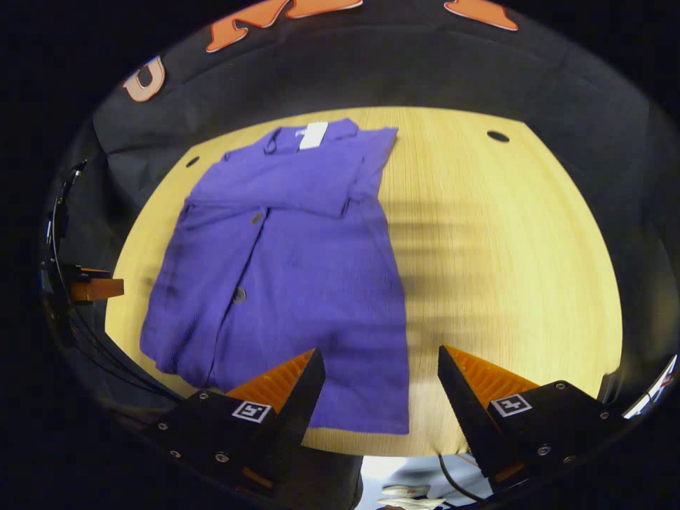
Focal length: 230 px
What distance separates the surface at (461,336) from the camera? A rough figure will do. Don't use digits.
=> Nineteen centimetres.
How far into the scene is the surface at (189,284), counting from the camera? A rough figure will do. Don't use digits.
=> Twenty-eight centimetres.
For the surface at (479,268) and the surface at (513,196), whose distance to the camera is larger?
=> The surface at (513,196).
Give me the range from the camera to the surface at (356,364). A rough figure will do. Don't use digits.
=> Nineteen centimetres.
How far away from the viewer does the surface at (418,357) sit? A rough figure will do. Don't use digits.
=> Nineteen centimetres.
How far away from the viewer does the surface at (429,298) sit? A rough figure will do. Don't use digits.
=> Twenty-two centimetres.
